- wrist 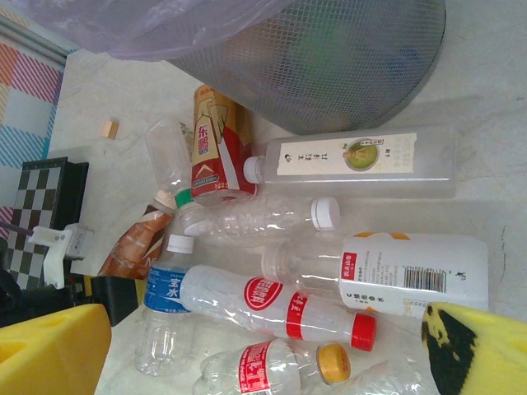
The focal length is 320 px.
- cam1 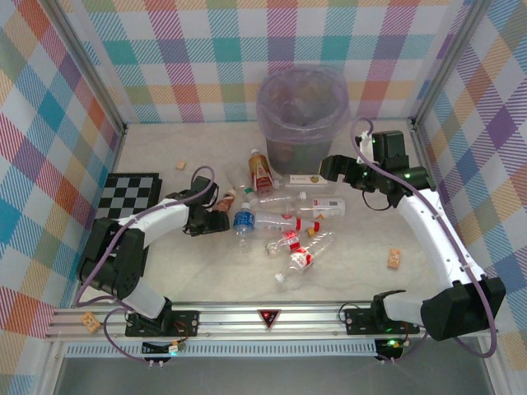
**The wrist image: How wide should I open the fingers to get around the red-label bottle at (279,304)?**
Approximately 48 millimeters.

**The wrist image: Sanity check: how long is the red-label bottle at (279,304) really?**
202 millimeters or so.

